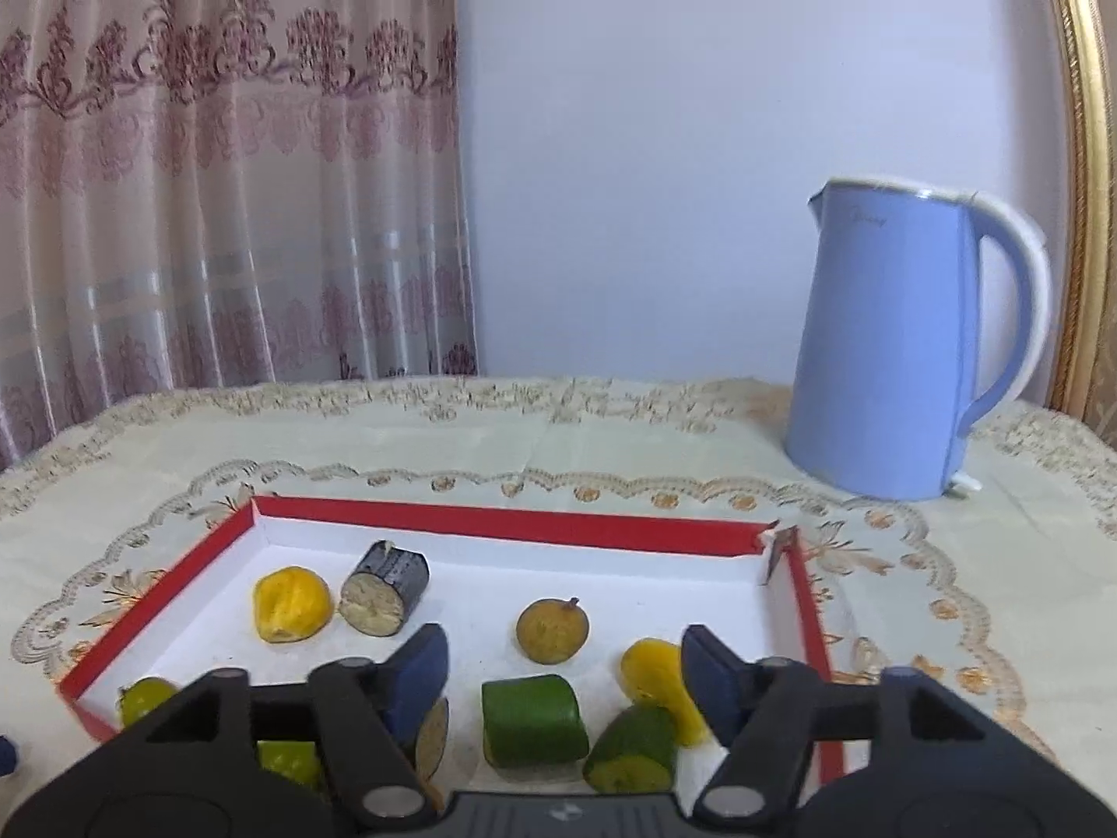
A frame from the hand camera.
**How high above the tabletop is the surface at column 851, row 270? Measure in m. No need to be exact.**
0.16

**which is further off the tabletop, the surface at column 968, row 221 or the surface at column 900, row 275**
surface at column 968, row 221

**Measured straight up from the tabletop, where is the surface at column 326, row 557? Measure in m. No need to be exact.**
0.00

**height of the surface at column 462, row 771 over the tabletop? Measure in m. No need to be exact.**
0.00

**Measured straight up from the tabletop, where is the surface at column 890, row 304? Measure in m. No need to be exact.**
0.14

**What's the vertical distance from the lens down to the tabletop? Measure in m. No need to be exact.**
0.19

